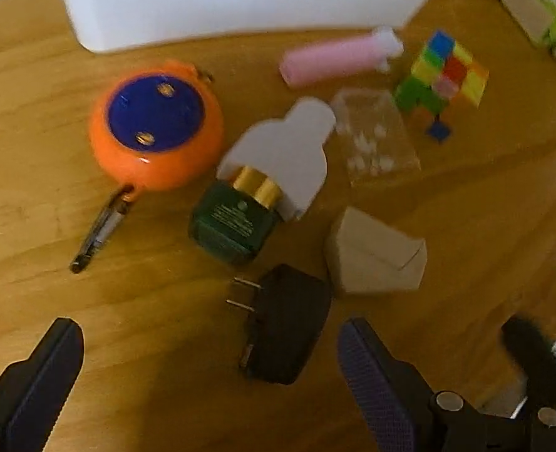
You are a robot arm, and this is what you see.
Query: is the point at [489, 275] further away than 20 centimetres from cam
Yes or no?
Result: yes
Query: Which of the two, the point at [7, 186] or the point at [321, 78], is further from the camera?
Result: the point at [321, 78]
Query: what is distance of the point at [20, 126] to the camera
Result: 20.5 centimetres
